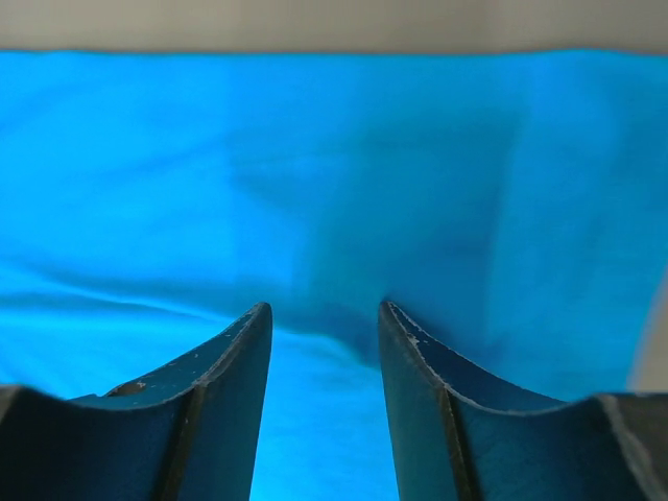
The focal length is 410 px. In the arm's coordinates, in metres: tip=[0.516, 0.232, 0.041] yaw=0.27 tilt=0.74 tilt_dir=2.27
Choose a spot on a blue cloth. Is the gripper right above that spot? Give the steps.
Blue cloth: pixel (483, 192)
Where the gripper would land: (334, 299)
Error right in the image: about 0.051 m
Error up in the image: about 0.043 m
Image right, in the arm's axes = (cos(yaw), sin(yaw)) = (cos(0.27), sin(0.27)) = (0.964, 0.267)
Image up, in the arm's axes = (-sin(yaw), cos(yaw)) = (-0.267, 0.964)
Move = error right * image right + error up * image up = 0.051 * (0.964, 0.267) + 0.043 * (-0.267, 0.964) = (0.038, 0.055) m
Goal = tip + move = (0.516, 0.232) + (0.038, 0.055) = (0.554, 0.287) m
Distance to move = sqrt(0.038^2 + 0.055^2) = 0.067 m
Lined up (within 0.02 m)? 0.067 >= 0.02, so no
